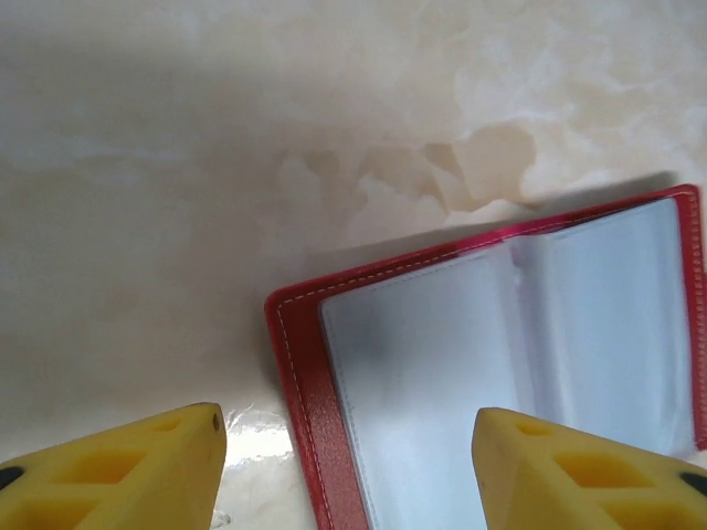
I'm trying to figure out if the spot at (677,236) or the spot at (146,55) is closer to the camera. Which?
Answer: spot at (146,55)
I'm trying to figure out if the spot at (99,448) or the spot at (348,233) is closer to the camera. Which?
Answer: spot at (99,448)
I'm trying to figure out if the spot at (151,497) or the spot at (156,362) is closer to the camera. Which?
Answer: spot at (151,497)
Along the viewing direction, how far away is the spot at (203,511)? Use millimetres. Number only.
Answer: 82
